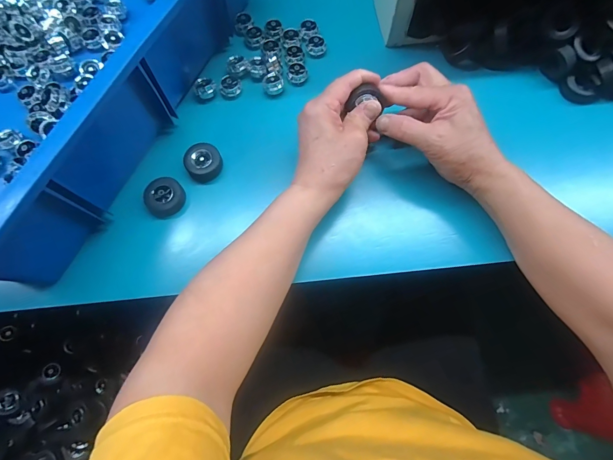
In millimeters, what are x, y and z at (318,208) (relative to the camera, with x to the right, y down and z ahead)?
(11, -19, 300)

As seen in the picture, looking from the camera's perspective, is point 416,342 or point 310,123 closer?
point 310,123

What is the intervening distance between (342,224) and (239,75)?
8.47 inches

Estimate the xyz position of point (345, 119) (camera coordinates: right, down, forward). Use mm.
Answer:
(37, -104, 317)

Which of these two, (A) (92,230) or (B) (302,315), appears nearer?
(A) (92,230)

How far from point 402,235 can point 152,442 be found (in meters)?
0.27

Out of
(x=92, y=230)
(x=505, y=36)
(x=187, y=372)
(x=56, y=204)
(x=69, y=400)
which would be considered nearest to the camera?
(x=187, y=372)

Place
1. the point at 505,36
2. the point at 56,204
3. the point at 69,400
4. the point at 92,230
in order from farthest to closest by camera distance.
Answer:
the point at 69,400 > the point at 505,36 > the point at 92,230 > the point at 56,204

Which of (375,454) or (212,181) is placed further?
(212,181)

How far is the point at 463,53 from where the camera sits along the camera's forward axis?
395mm

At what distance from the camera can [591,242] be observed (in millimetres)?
276

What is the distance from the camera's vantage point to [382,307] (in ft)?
1.86

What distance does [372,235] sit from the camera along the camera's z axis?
34.4 centimetres

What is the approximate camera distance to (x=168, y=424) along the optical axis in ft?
0.69

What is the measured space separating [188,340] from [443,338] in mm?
426

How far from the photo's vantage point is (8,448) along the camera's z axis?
1.565ft

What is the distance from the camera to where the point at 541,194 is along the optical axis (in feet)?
0.97

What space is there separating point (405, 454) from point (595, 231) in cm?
23.9

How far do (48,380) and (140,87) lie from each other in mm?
435

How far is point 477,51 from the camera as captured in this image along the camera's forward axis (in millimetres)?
388

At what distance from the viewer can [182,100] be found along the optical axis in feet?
1.26

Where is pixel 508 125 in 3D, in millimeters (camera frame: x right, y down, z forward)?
(247, -128, 413)

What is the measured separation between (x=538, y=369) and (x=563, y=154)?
2.957 feet
